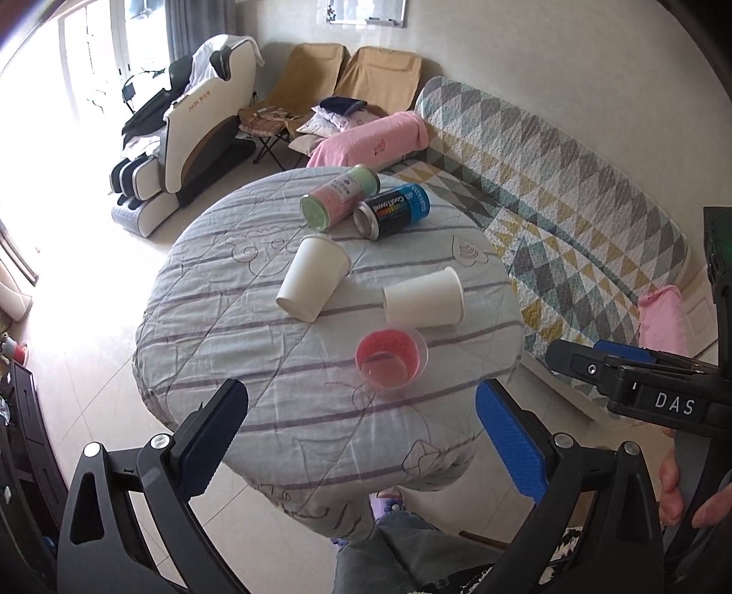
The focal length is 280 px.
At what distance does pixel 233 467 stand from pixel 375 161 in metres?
1.100

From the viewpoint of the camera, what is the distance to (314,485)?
0.235 m

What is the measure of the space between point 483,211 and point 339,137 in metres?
0.656

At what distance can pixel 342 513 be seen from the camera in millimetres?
294

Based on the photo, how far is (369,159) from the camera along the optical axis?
99.8cm

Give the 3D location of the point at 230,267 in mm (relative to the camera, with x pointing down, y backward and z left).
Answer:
(-48, -375, 186)

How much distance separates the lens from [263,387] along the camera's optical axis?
0.940ft

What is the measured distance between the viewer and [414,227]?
17.46 inches

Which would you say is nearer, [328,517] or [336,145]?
[328,517]

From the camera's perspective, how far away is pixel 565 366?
0.121m

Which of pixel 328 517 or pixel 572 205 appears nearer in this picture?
pixel 328 517

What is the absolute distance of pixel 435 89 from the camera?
1.040m

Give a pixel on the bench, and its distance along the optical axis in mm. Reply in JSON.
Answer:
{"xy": [564, 259], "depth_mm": 940}

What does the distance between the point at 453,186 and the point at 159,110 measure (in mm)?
2011

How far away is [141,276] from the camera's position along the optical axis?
1.203 m

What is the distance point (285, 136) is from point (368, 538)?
1.827 metres

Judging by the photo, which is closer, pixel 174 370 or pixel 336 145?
pixel 174 370

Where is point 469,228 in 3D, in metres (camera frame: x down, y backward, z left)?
(-0.128, -0.458, -0.194)
